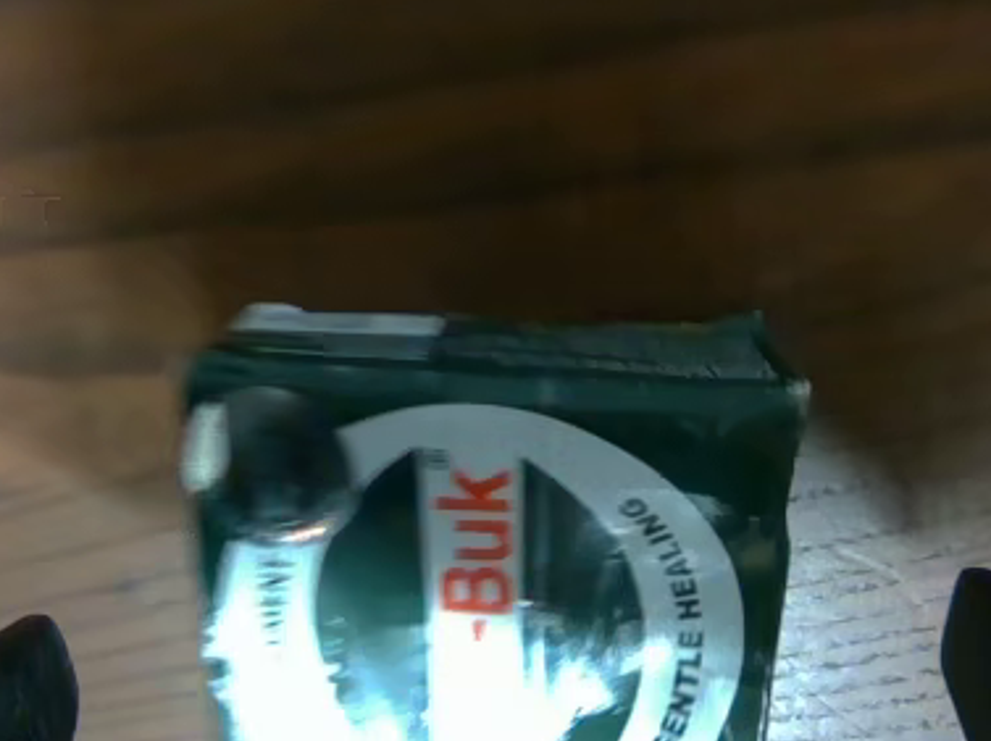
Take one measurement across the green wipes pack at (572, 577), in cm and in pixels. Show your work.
True span ≈ 5.9 cm
Edge pixels: (200, 567), (784, 583)
Apparent span = sqrt((784 - 200)^2 + (583 - 567)^2) = 584 px
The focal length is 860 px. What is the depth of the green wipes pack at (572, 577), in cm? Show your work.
Depth = focal length * true span / apparent span = 860 * 5.9 / 584 = 8.7 cm
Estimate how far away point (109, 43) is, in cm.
10.1
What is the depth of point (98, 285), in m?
0.11
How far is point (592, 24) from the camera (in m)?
0.10
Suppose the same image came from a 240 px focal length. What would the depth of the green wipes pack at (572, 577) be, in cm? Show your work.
Depth = focal length * true span / apparent span = 240 * 5.9 / 584 = 2.4 cm
